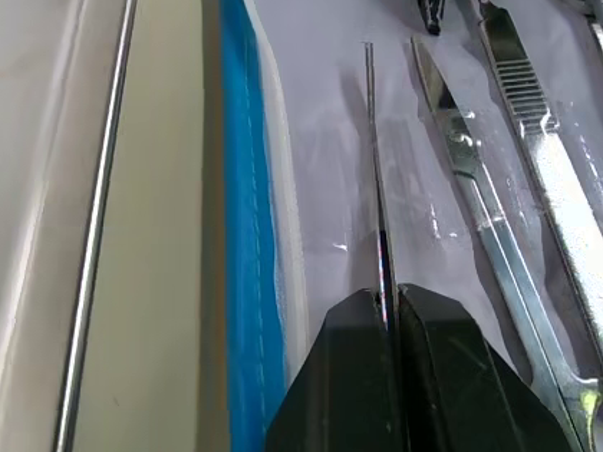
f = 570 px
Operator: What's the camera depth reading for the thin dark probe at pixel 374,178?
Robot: 12.5 cm
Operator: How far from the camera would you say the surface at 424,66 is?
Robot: 14.0 cm
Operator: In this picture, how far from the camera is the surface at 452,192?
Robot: 12.0 cm
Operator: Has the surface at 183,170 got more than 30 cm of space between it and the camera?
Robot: No
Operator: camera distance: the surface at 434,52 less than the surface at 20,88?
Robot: Yes
